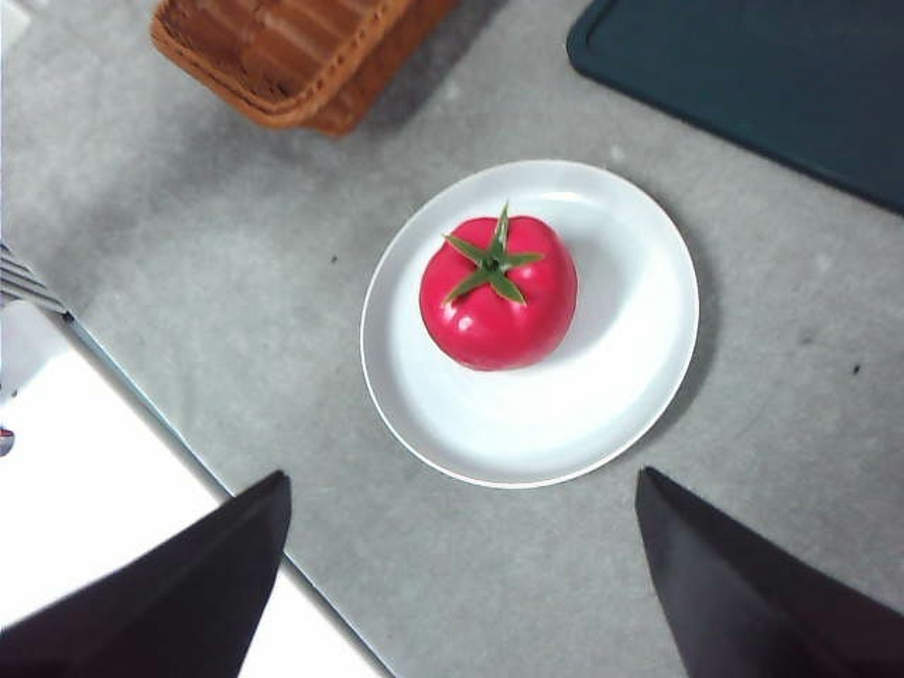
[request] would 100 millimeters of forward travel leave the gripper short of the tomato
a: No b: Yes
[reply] b
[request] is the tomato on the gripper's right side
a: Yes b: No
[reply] a
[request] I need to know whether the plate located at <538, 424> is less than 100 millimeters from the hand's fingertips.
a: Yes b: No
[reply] b
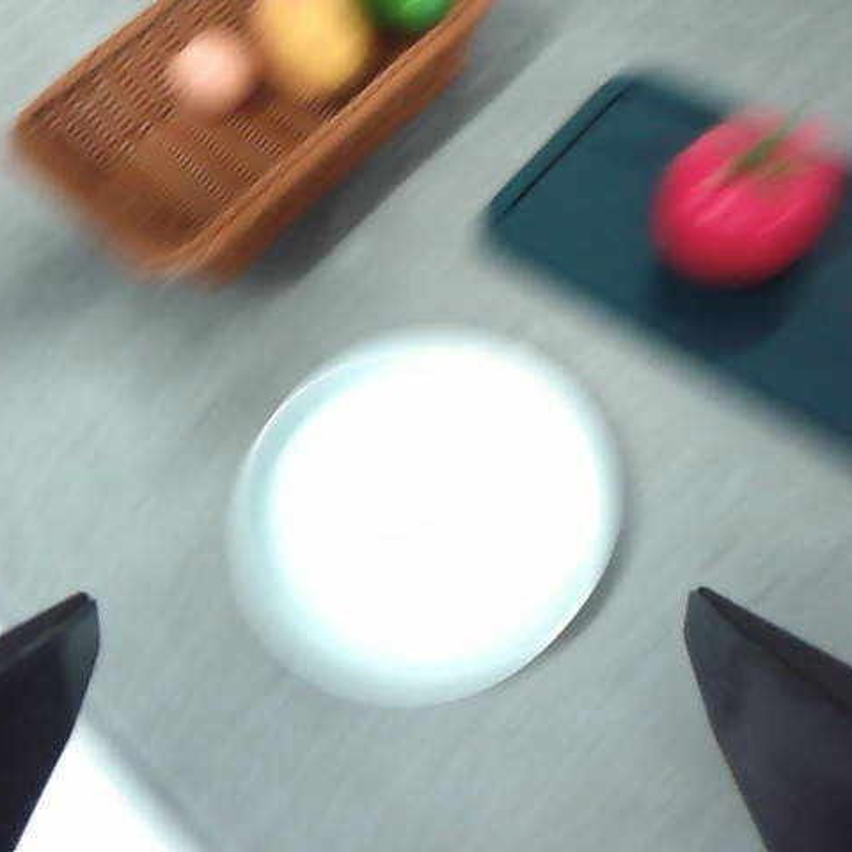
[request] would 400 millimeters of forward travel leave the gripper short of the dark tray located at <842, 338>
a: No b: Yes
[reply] a
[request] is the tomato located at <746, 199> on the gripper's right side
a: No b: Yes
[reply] b
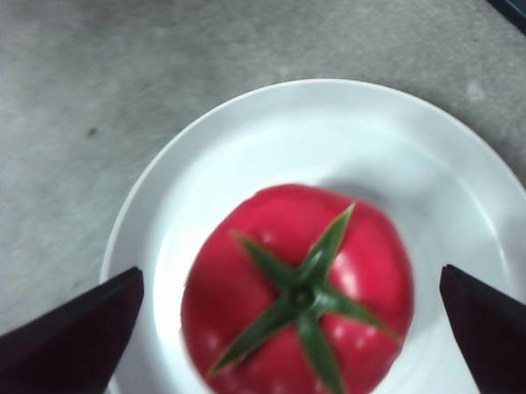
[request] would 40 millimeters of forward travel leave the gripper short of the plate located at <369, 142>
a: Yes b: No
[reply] a
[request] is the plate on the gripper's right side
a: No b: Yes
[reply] b
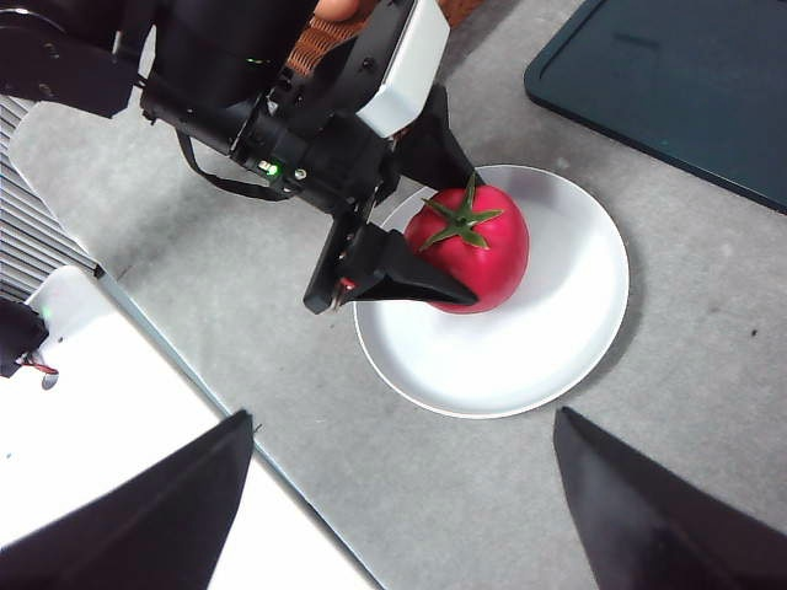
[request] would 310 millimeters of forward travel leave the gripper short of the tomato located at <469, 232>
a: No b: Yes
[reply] a
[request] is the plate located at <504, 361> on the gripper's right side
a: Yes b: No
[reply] a
